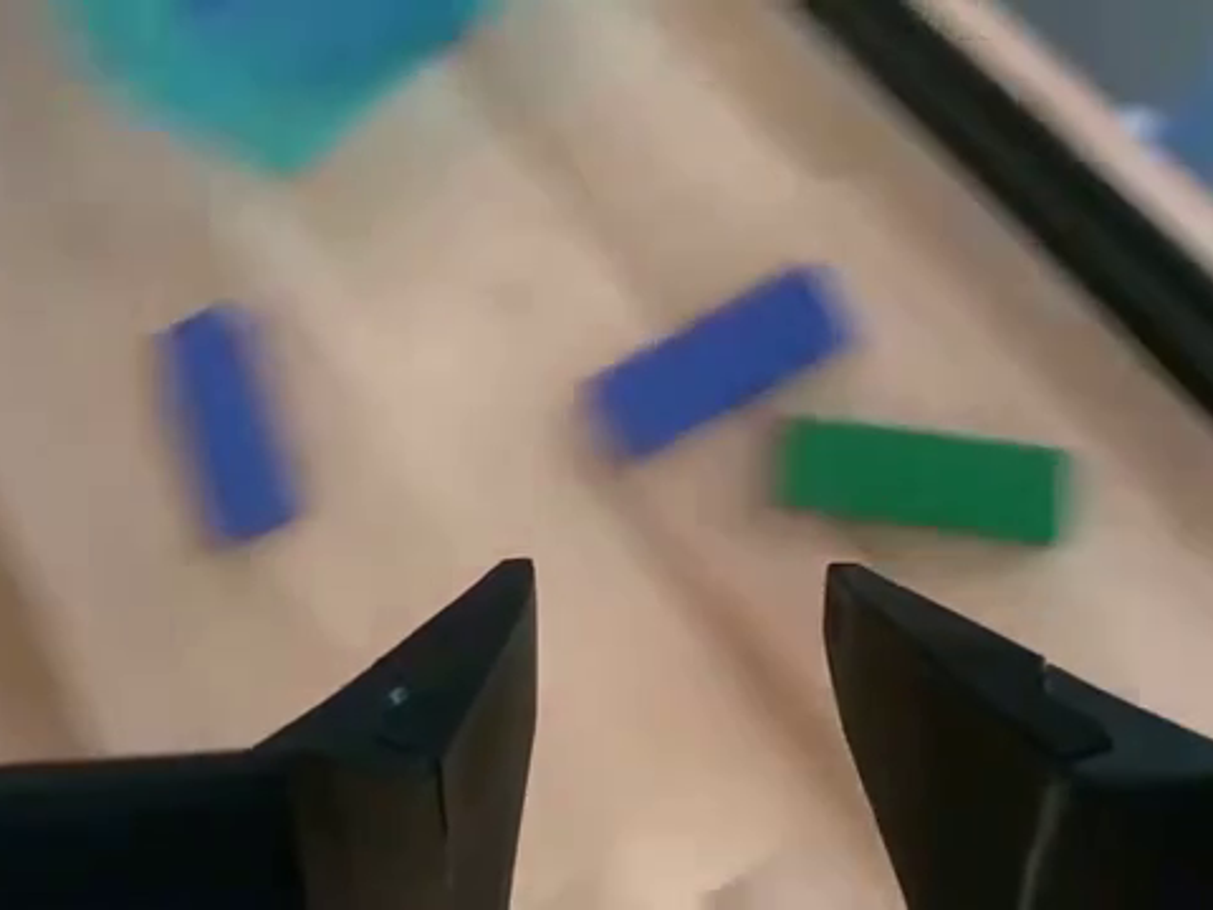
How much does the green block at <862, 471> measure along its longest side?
Best guess, 0.071 m.
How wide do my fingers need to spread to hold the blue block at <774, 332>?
Probably around 0.027 m.
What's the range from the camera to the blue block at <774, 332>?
It's 0.229 m away.
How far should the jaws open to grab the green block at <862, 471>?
I'd put it at 0.024 m.
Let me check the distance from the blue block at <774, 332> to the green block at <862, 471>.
Just about 0.046 m.
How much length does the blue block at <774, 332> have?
I'd guess 0.073 m.
